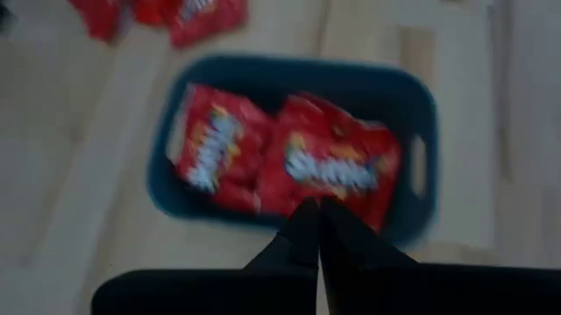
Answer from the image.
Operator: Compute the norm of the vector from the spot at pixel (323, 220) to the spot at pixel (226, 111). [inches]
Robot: Approx. 4.5 inches
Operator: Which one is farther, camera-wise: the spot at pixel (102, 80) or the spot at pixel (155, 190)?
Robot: The spot at pixel (102, 80)
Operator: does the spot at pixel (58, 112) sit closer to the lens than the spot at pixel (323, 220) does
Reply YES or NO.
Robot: NO
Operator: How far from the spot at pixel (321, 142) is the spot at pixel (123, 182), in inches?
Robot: Approx. 6.2 inches
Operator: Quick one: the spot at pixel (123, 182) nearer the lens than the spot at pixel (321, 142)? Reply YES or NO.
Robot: NO
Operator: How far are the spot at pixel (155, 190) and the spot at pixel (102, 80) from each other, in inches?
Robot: Approx. 6.1 inches
